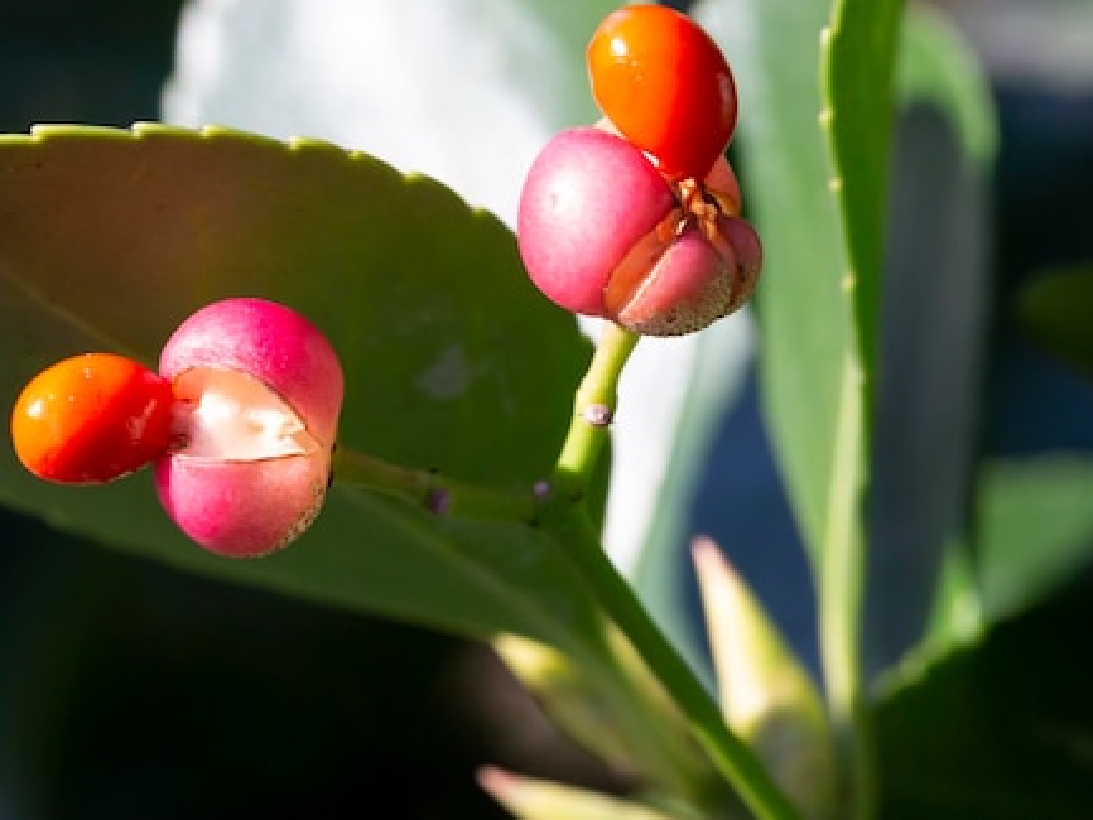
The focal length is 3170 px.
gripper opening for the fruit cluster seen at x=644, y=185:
0.8 centimeters
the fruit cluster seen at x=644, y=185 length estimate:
1.3 centimeters
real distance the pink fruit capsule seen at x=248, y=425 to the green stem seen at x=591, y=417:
1.7 centimeters
